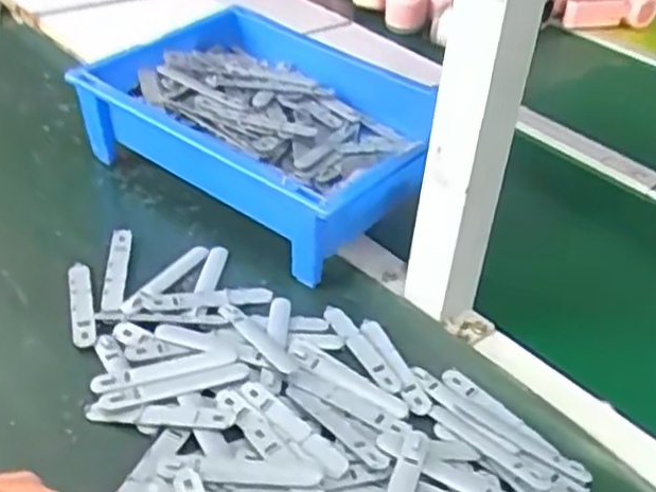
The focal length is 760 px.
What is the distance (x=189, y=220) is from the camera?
2.305 ft

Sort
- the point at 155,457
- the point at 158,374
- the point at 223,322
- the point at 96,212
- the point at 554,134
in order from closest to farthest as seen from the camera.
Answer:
the point at 155,457
the point at 158,374
the point at 223,322
the point at 96,212
the point at 554,134

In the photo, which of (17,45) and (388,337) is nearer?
(388,337)

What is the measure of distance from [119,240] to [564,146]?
0.52 meters

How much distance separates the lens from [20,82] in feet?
2.82

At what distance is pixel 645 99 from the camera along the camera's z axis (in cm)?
114.1

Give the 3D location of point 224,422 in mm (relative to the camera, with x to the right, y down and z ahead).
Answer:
(-65, 111, 483)

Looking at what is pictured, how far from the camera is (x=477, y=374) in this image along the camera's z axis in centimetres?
53.8

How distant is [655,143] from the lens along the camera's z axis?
1223mm

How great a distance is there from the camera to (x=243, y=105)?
0.73 m

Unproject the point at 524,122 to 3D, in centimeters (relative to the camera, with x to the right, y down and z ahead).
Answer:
(23.6, -14.9, 91.2)

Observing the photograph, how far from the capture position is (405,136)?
2.445 ft

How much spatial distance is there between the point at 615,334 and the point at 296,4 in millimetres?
676

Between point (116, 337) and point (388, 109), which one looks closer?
point (116, 337)

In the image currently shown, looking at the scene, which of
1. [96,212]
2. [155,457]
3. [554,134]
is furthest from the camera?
[554,134]

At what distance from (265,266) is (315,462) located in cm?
22.0

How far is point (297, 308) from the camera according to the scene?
594 millimetres

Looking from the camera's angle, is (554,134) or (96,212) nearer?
(96,212)

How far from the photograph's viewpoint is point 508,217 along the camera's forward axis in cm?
109.9

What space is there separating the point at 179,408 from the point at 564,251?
72.0cm

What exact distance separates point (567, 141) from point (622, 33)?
414mm

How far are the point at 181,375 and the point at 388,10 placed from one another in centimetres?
84.1

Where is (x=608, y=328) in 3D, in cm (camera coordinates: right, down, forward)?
(41.9, 12.2, 112.4)
